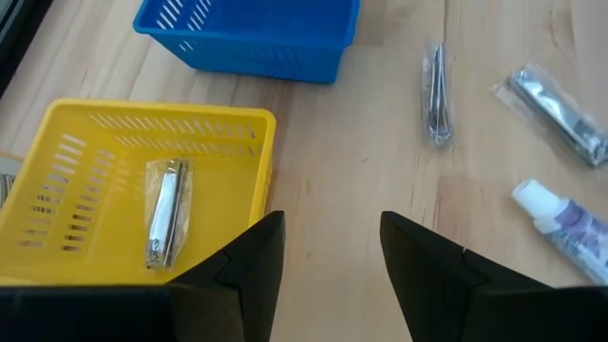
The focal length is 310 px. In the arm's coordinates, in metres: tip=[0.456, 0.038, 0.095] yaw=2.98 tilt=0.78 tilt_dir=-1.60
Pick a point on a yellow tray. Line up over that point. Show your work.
Yellow tray: pixel (57, 180)
Where the gripper would land: (343, 264)
Gap right in the picture ≈ -0.182 m
Gap up in the picture ≈ 0.049 m
Picture right, in the arm's axes = (cos(yaw), sin(yaw)) = (cos(2.98), sin(2.98)) = (-0.987, 0.161)
Picture up, in the arm's axes = (-sin(yaw), cos(yaw)) = (-0.161, -0.987)
Move = gap right × picture right + gap up × picture up = -0.182 × (-0.987, 0.161) + 0.049 × (-0.161, -0.987) = (0.172, -0.078) m
Target = tip + move = (0.456, 0.038) + (0.172, -0.078) = (0.628, -0.040) m
Distance to move = √(0.172² + (-0.078)²) = 0.189 m
Lined up before moving (within 0.02 m)? 0.189 ≥ 0.02, so no
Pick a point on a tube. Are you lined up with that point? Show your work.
Tube: pixel (570, 223)
Where the gripper would land: (343, 264)
Gap right in the picture ≈ 0.129 m
Gap up in the picture ≈ 0.016 m
Picture right, in the arm's axes = (cos(yaw), sin(yaw)) = (cos(2.98), sin(2.98)) = (-0.987, 0.161)
Picture up, in the arm's axes = (-sin(yaw), cos(yaw)) = (-0.161, -0.987)
Move = gap right × picture right + gap up × picture up = 0.129 × (-0.987, 0.161) + 0.016 × (-0.161, -0.987) = (-0.130, 0.005) m
Target = tip + move = (0.456, 0.038) + (-0.130, 0.005) = (0.326, 0.043) m
Distance to move = √((-0.130)² + 0.005²) = 0.130 m
Lined up (within 0.02 m)? 0.130 ≥ 0.02, so no
